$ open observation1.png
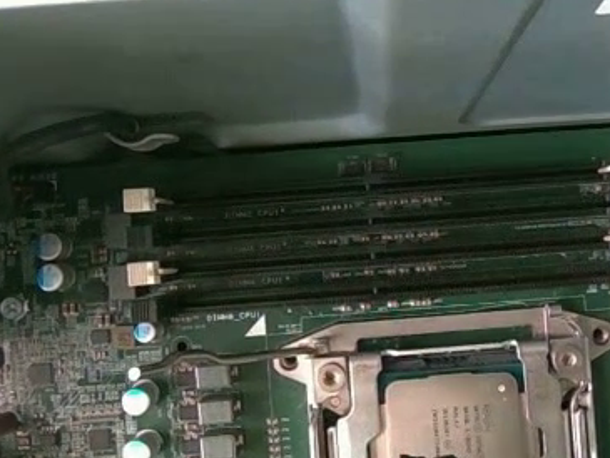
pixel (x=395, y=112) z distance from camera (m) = 0.163
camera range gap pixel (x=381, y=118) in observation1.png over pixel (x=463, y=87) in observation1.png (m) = 0.035
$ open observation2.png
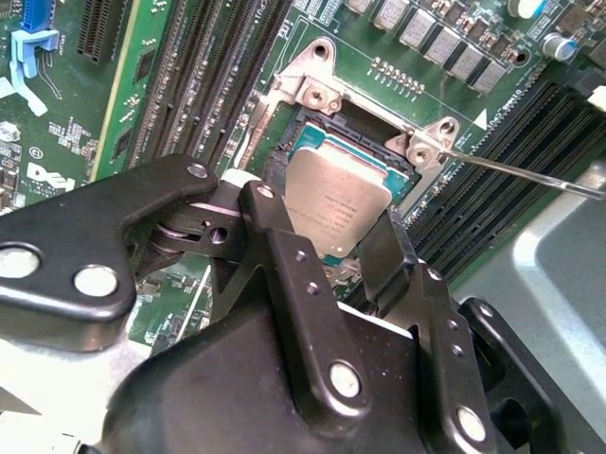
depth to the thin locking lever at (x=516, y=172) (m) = 0.111
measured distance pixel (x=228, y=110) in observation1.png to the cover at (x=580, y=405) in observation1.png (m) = 0.129
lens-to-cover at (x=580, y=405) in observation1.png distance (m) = 0.184
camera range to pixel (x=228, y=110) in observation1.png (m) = 0.176
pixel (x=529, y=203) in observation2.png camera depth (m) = 0.161
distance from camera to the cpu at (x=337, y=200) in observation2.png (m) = 0.145
